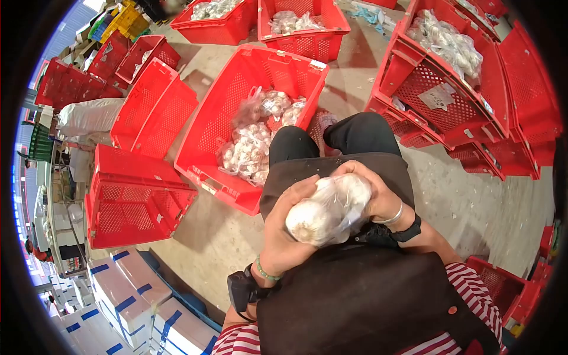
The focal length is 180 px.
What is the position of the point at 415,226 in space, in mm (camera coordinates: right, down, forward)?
(215, 81, 251)

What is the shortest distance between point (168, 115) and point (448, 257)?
1.261 metres

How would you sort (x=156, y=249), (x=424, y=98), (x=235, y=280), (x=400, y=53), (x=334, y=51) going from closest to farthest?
(x=235, y=280) → (x=400, y=53) → (x=424, y=98) → (x=334, y=51) → (x=156, y=249)

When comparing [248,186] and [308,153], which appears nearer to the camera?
[308,153]

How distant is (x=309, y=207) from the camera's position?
20.8cm

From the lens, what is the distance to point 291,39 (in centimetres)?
64.7

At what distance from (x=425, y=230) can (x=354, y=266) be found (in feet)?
0.510

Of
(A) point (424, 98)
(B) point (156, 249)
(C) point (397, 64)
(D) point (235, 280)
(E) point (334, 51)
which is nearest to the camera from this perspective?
(D) point (235, 280)

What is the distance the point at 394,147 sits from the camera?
1.280 ft

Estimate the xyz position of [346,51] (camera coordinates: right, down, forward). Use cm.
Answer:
(34.3, -78.0, 86.4)

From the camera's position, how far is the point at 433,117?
485 millimetres

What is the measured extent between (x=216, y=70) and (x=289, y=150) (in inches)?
38.25

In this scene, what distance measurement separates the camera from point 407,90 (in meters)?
0.474

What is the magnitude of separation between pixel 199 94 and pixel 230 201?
813 millimetres

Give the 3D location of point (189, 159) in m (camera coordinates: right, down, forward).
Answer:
(-0.434, -0.085, 0.692)

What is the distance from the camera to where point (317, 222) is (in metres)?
0.200

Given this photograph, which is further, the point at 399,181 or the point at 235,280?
the point at 399,181

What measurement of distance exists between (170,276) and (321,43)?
1.686m

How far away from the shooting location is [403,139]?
2.593 ft

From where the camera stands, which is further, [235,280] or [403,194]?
[403,194]

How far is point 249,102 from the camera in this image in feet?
2.719

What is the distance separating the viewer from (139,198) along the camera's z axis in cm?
87.4

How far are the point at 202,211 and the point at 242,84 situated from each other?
2.348 ft
